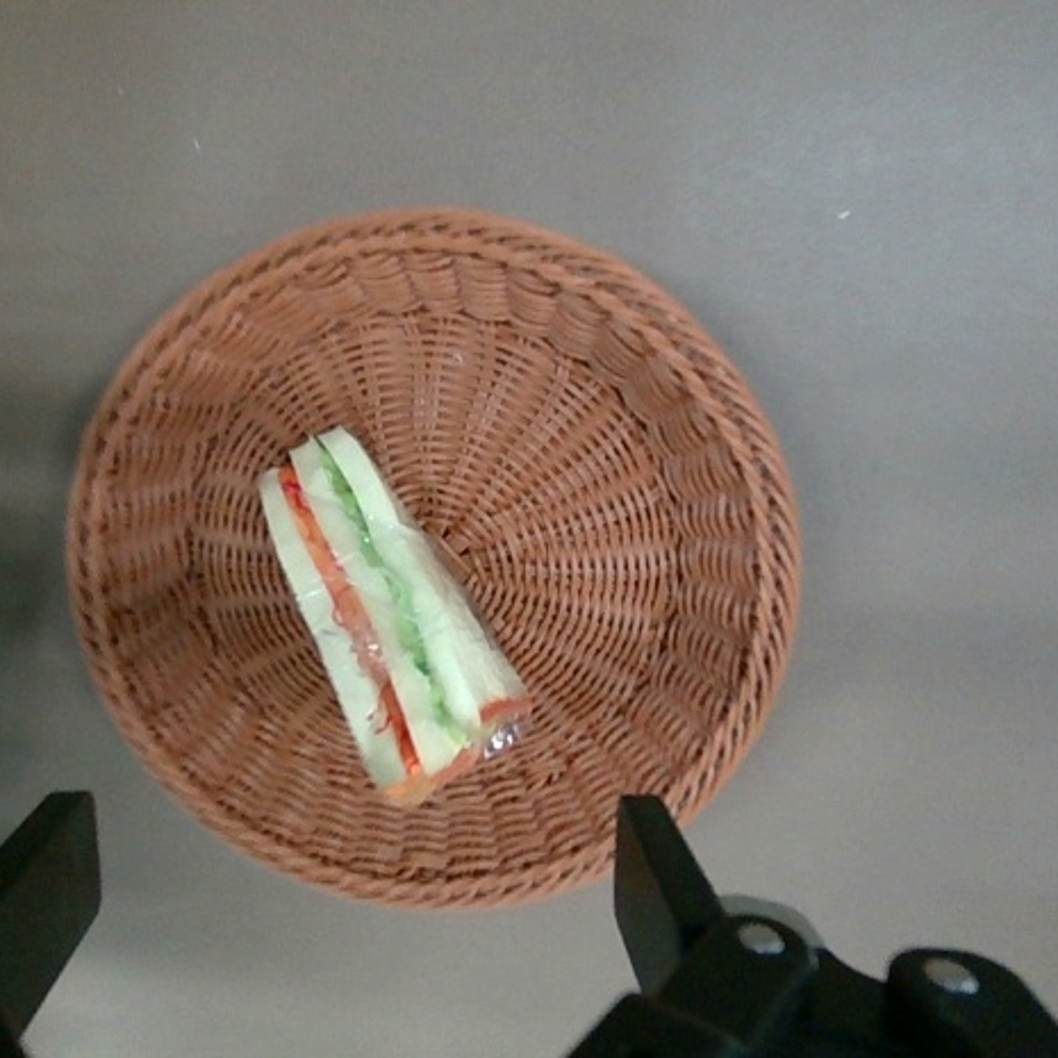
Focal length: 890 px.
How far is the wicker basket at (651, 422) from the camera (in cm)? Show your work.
Actual size: about 29.1 cm
Opposite edges: (69, 559), (799, 559)
Size in the image = 799 - 69 = 730 px
Depth = focal length * actual size / size in the image = 890 * 29.1 / 730 = 35.5 cm
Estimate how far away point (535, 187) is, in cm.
36.0
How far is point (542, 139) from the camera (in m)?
0.35
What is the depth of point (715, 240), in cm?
35.9
